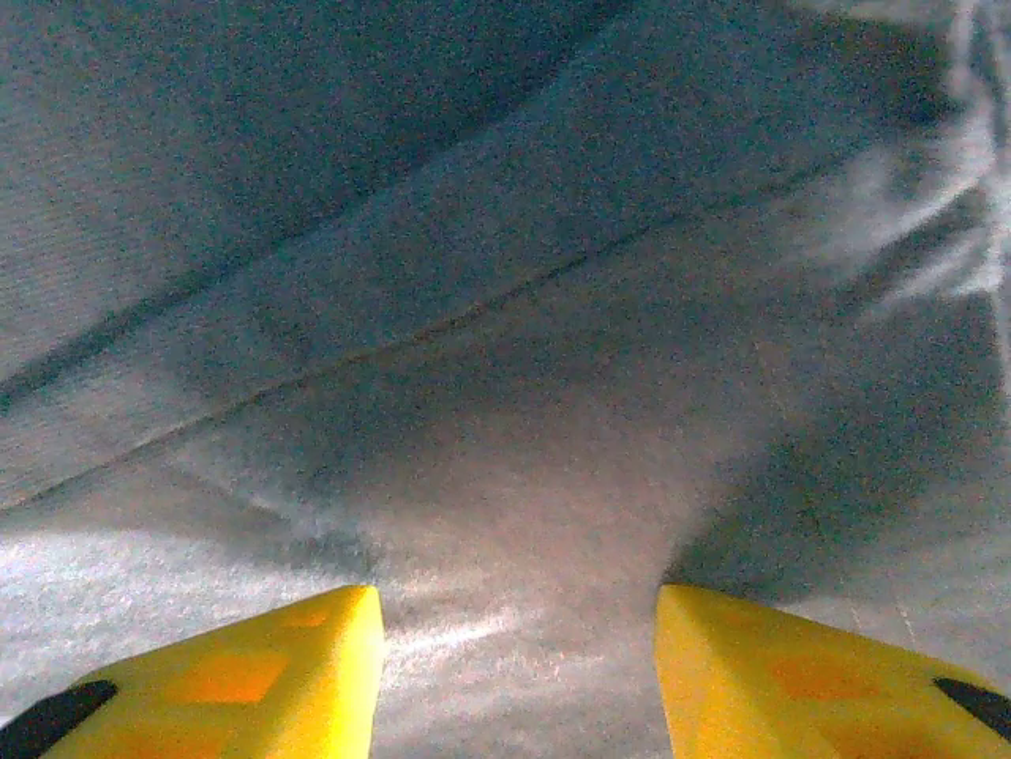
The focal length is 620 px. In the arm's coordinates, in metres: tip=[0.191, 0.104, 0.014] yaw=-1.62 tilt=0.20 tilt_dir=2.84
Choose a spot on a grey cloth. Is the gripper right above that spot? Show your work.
Grey cloth: pixel (517, 317)
Where the gripper would land: (518, 581)
Gap right in the image: about 0.001 m
Gap up in the image: about 0.050 m
Image right, in the arm's axes = (cos(yaw), sin(yaw)) = (cos(-1.62), sin(-1.62)) = (-0.049, -0.999)
Image up, in the arm's axes = (-sin(yaw), cos(yaw)) = (0.999, -0.049)
Move = gap right * image right + gap up * image up = 0.001 * (-0.049, -0.999) + 0.050 * (0.999, -0.049) = (0.050, -0.003) m
Target = tip + move = (0.191, 0.104) + (0.050, -0.003) = (0.241, 0.101) m
Length of the move = sqrt(0.050^2 + (-0.003)^2) = 0.050 m
Lined up (within 0.02 m)? 0.050 >= 0.02, so no
